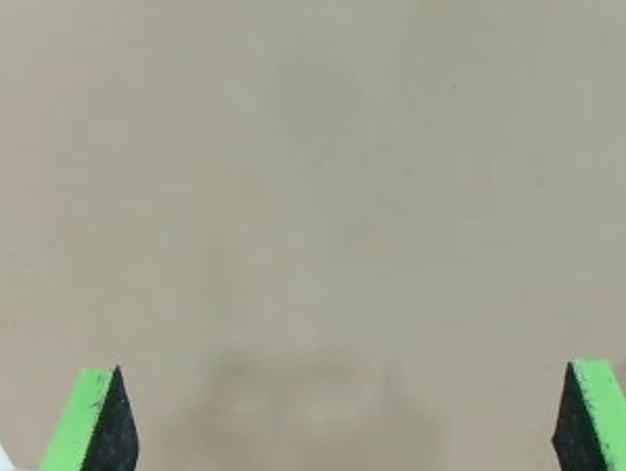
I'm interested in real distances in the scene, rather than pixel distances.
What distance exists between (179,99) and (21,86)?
113 millimetres

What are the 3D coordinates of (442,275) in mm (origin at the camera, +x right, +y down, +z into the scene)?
(82, 26, 479)

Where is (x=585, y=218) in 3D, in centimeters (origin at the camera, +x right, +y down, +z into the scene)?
(18.3, -0.9, 49.2)

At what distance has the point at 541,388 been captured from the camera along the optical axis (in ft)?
1.532

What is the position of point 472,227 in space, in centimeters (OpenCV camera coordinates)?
(10.3, -0.5, 48.7)

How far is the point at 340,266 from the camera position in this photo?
0.478 metres

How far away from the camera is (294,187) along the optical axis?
48.8 centimetres

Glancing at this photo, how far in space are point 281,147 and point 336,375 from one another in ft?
0.493

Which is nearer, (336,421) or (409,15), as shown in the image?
(336,421)

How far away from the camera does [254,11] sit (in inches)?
20.20

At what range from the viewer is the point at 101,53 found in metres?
0.502

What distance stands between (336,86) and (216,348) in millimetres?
189

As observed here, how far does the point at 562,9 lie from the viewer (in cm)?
52.6

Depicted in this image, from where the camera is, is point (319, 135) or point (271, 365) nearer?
point (271, 365)

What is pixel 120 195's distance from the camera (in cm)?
48.1

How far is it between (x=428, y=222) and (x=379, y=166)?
4.8 cm

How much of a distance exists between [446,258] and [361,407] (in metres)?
0.109

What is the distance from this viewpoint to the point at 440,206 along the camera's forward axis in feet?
1.605

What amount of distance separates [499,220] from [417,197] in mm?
56

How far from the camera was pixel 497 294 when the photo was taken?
47.9cm
